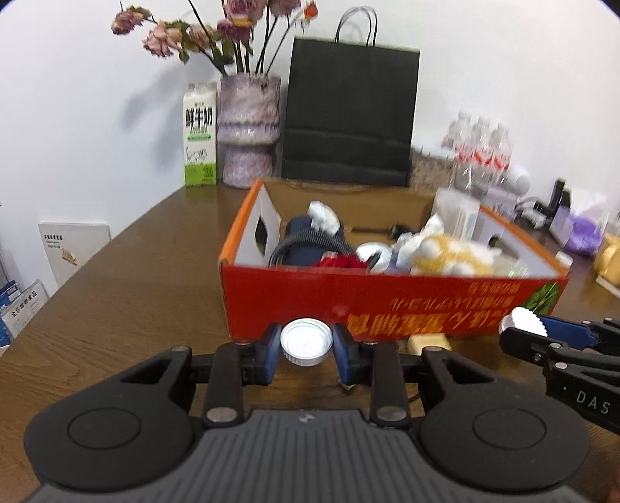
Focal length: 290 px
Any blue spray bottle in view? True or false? False
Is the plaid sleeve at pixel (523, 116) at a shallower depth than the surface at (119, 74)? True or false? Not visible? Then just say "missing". missing
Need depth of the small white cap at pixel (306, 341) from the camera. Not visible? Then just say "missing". 0.128 m
